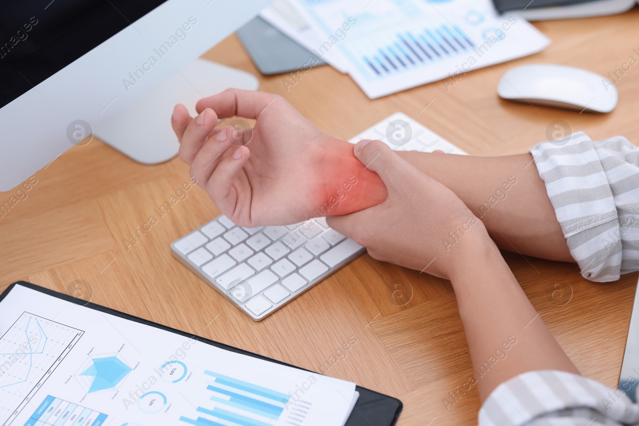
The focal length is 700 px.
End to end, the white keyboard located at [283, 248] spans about 236 mm.
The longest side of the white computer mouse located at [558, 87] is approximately 122 mm.
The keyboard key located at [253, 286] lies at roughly 577 mm from the camera.
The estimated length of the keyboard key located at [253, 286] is 39 mm.
